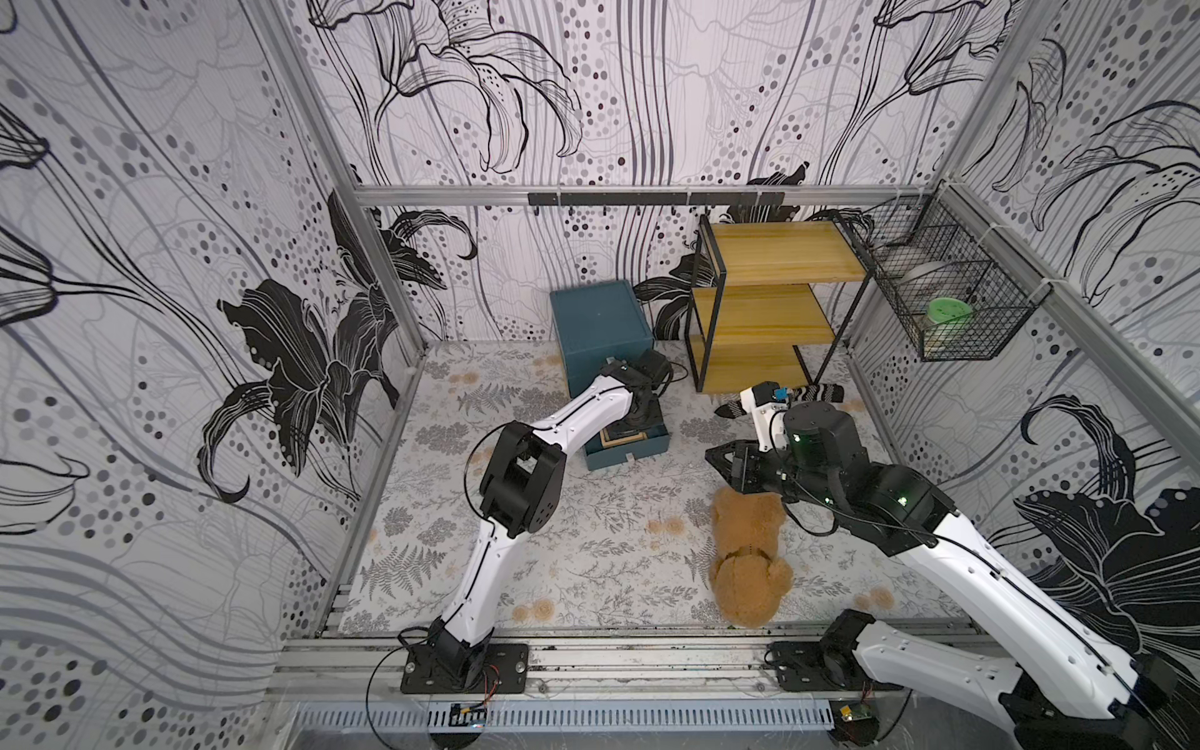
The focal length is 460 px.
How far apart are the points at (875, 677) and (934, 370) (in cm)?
64.8
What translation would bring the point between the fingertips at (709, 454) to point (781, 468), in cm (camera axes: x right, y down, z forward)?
6.3, -0.1, -12.3
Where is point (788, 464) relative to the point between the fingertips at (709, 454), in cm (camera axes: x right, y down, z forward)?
7.0, -0.7, -12.7
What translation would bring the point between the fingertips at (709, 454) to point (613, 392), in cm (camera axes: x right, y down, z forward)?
-14.5, -9.3, 0.6
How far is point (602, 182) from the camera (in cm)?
94.2
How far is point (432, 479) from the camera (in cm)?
98.2
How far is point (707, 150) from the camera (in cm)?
89.4
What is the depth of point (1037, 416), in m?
0.73
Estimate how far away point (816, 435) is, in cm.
48.7
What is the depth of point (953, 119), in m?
0.85
